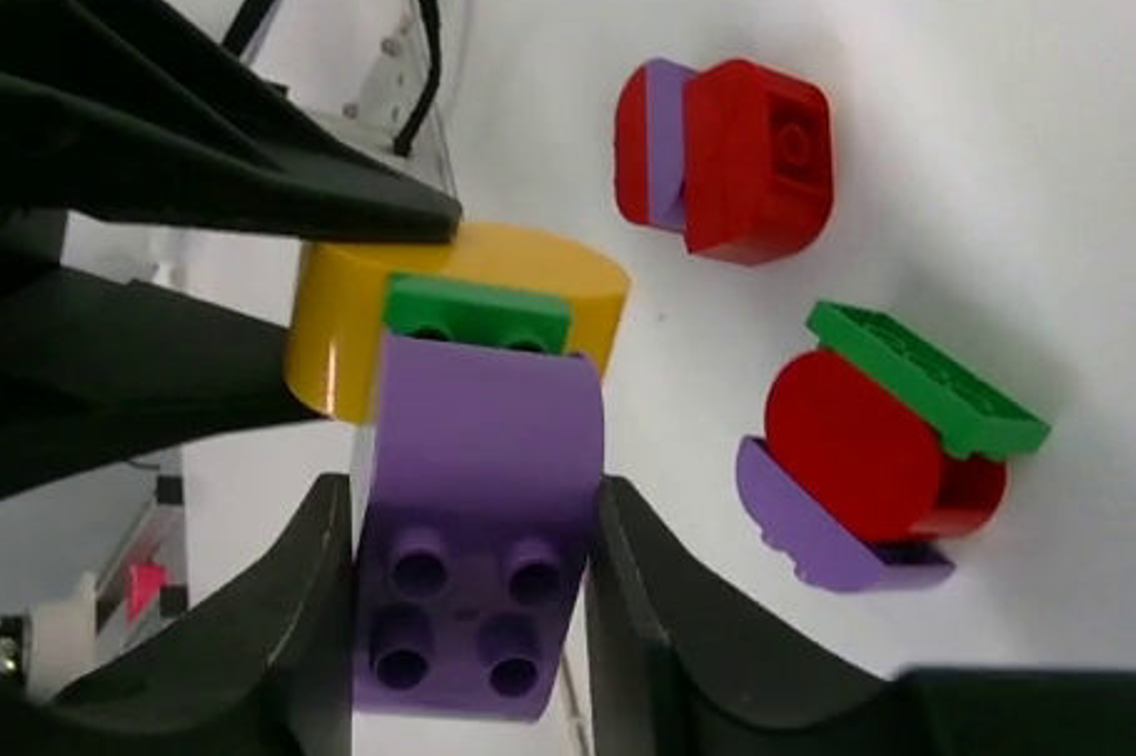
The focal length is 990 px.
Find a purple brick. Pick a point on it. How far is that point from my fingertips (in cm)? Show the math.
Where the fingertips would meet: at (479, 496), depth ~ 14.9 cm
Purple brick: at (488, 435), depth ~ 13.4 cm
Forward = object depth - fingertip depth = 13.4 - 14.9 = -1.5 cm
Right of the fingertips ~ 0.1 cm
Down from the fingertips ~ -1.0 cm
Distance = sqrt(forward**2 + right**2 + down**2) = sqrt((-1.5)**2 + 0.1**2 + (-1.0)**2) = 1.8 cm
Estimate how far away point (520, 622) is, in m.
0.14
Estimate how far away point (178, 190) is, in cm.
15.4
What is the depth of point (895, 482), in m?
0.26
